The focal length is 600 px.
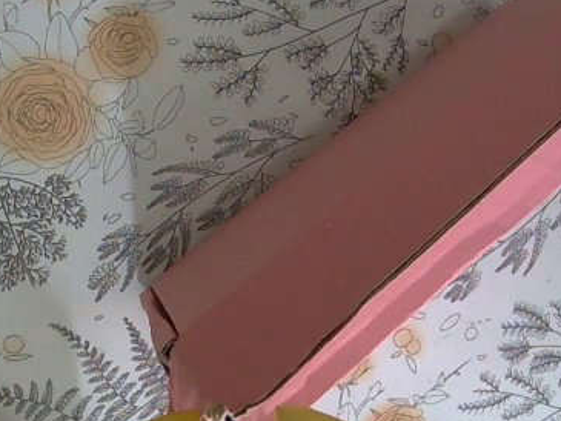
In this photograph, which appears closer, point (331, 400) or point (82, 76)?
point (82, 76)

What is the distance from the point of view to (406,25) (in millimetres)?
269

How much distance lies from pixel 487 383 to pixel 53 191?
204 millimetres

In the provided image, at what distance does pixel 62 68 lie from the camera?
9.07 inches

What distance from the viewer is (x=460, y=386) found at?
26.9 centimetres

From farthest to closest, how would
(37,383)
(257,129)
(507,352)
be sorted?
(507,352) → (257,129) → (37,383)

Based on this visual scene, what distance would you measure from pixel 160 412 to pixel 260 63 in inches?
5.84

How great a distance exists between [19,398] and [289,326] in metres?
0.148

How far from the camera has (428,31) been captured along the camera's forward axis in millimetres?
271

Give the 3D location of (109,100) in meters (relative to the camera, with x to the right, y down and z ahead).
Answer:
(-0.068, -0.044, 0.235)

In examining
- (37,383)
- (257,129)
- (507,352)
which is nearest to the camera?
(37,383)

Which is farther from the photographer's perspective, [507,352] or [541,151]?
[507,352]

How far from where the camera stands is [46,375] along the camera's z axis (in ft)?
0.736

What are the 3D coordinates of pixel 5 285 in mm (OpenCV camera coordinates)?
(-106, 29, 222)

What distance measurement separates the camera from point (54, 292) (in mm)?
226

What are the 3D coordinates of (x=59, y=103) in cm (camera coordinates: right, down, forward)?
(-8.7, -4.2, 23.0)

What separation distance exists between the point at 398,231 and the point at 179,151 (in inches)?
5.10

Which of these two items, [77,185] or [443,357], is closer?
[77,185]

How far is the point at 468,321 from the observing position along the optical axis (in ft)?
0.888

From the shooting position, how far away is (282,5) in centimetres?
25.5

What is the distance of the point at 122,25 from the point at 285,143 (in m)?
0.082

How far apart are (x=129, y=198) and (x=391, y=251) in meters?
0.135

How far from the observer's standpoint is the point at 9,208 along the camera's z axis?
223 millimetres
